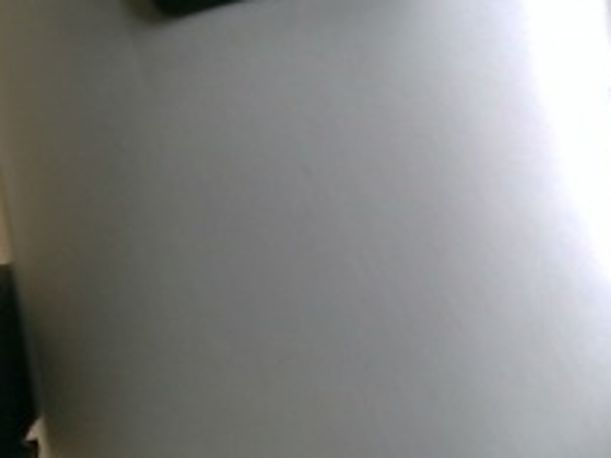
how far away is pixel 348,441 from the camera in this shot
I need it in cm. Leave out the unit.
5.3
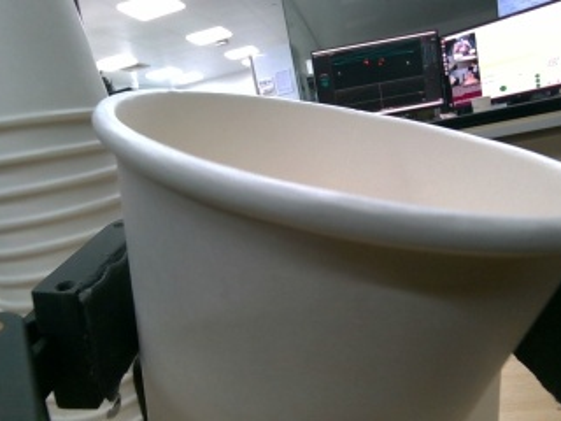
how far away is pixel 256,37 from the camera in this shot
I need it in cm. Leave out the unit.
302.1
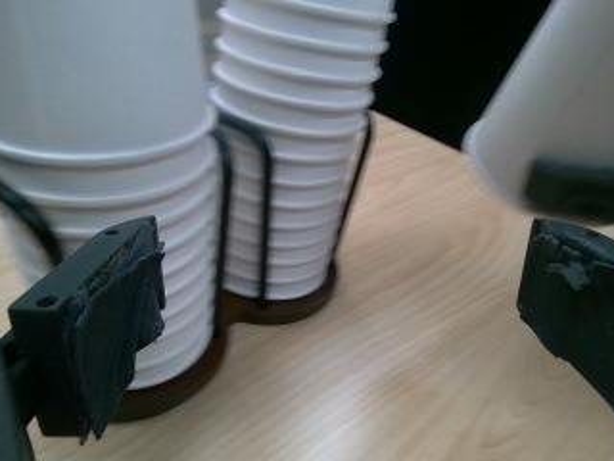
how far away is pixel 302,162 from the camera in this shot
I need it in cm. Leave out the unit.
21.4
